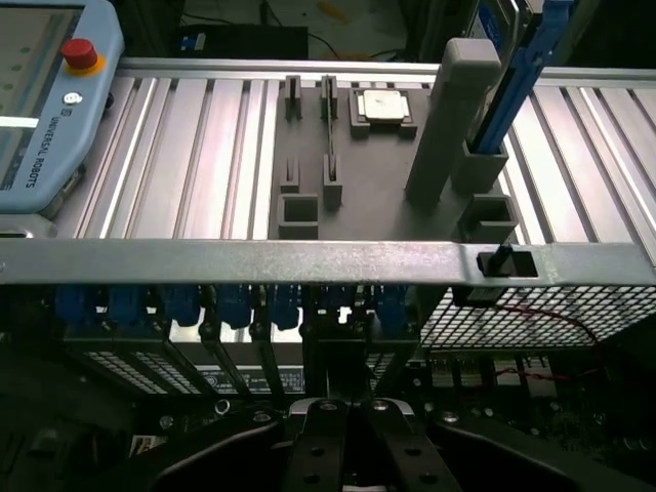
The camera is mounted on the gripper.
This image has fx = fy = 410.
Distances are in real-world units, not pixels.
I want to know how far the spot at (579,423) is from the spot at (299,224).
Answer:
223 millimetres
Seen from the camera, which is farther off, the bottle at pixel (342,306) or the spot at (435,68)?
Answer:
I don't see the bottle anywhere in the frame.
